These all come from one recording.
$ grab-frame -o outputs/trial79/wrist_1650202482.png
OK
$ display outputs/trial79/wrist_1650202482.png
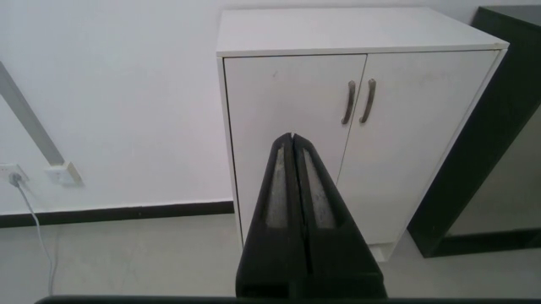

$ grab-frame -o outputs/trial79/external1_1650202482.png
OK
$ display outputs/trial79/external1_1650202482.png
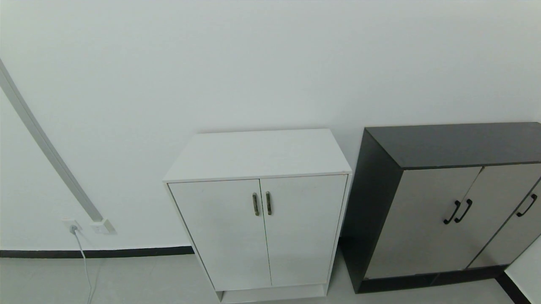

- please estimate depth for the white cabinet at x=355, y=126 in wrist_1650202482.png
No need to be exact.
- about 551 millimeters
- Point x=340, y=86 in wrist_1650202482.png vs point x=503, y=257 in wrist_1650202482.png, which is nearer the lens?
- point x=340, y=86 in wrist_1650202482.png
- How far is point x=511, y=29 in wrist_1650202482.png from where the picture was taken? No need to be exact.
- about 608 millimeters
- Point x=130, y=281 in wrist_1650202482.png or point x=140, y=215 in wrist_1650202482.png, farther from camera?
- point x=140, y=215 in wrist_1650202482.png
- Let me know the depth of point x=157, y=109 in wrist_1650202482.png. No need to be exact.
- about 782 millimeters
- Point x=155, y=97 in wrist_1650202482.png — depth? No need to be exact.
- about 758 millimeters
